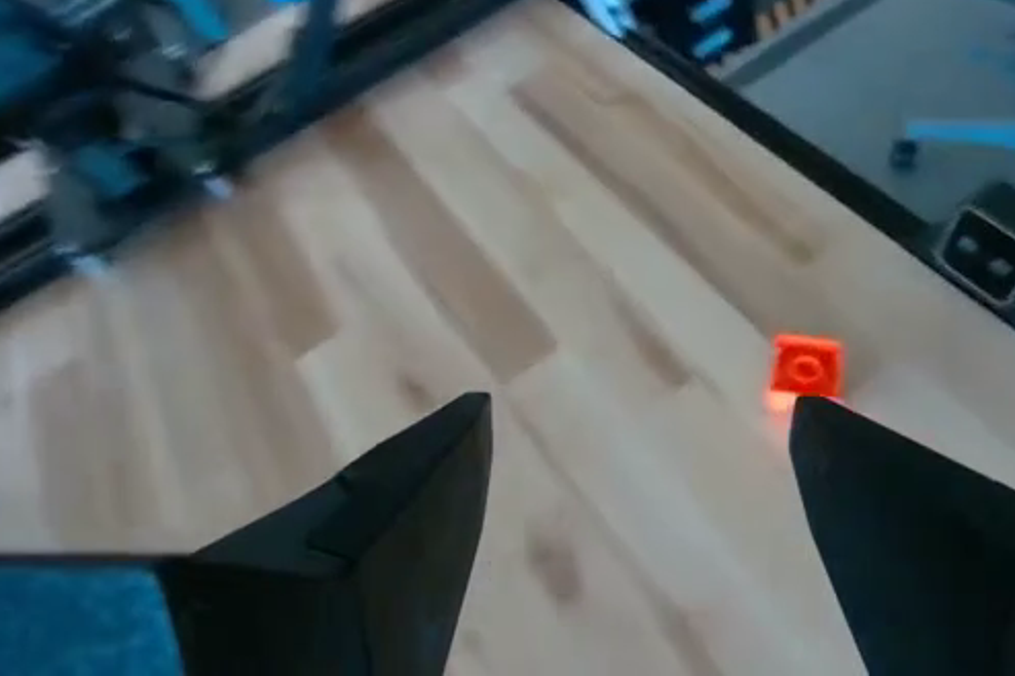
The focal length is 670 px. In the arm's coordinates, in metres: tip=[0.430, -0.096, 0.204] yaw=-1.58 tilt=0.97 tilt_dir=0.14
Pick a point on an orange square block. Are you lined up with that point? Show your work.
Orange square block: pixel (806, 356)
Where the gripper would land if lowered vertically: (730, 633)
Offset right in the picture ≈ 0.050 m
Offset up in the picture ≈ 0.115 m
Picture right, in the arm's axes = (cos(yaw), sin(yaw)) = (cos(-1.58), sin(-1.58)) = (-0.009, -1.000)
Picture up, in the arm's axes = (-sin(yaw), cos(yaw)) = (1.000, -0.009)
Move = offset right × picture right + offset up × picture up = 0.050 × (-0.009, -1.000) + 0.115 × (1.000, -0.009) = (0.115, -0.051) m
Goal = tip + move = (0.430, -0.096) + (0.115, -0.051) = (0.545, -0.147) m
Length of the move = √(0.115² + (-0.051)²) = 0.126 m
Lined up (within 0.02 m)? 0.126 ≥ 0.02, so no
